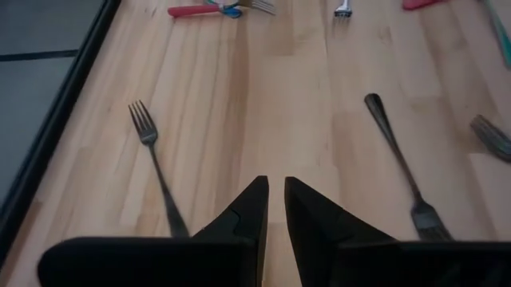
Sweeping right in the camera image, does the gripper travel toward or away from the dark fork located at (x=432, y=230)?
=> Toward.
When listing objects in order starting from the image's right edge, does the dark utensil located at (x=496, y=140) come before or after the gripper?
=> Before.
